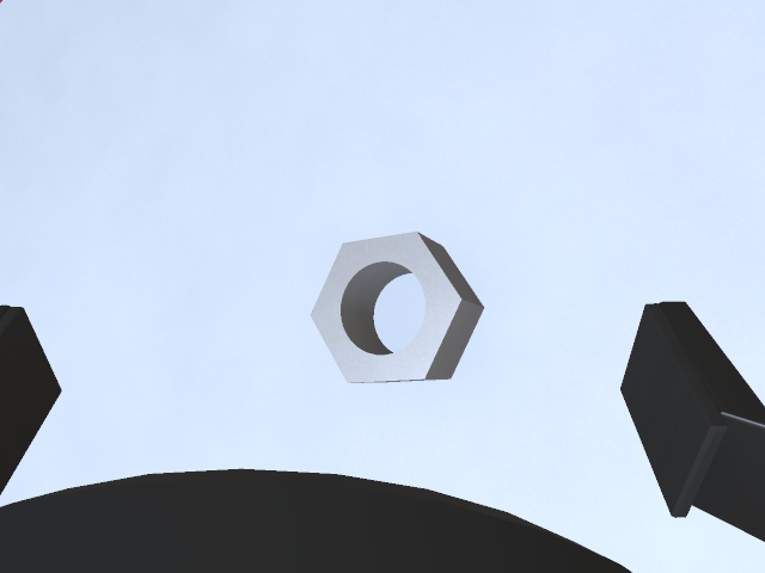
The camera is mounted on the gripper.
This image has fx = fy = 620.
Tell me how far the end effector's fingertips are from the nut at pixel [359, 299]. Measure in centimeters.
4.9 centimeters in a straight line.
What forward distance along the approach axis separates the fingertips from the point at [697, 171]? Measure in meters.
It's 0.044 meters.
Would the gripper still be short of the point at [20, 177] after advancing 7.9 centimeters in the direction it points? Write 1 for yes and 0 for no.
1
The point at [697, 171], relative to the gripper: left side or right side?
Right.
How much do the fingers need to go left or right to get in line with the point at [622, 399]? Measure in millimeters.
Something like 57 millimeters to the right.
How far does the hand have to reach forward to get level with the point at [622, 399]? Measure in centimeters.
1.6 centimeters.
